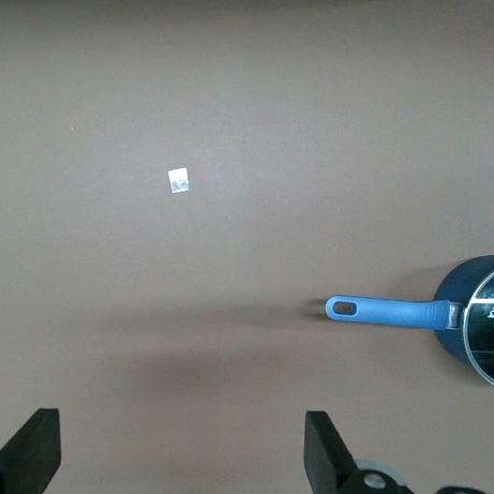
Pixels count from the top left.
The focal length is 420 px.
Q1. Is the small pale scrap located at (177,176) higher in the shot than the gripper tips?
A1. yes

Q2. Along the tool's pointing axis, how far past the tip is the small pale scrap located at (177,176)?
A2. approximately 40.9 cm

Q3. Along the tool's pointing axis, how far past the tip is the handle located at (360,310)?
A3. approximately 31.7 cm

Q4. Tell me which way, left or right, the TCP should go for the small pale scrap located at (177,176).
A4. left

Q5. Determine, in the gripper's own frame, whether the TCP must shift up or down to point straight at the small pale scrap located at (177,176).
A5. up

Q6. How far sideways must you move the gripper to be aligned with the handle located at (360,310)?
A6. 18.4 cm right

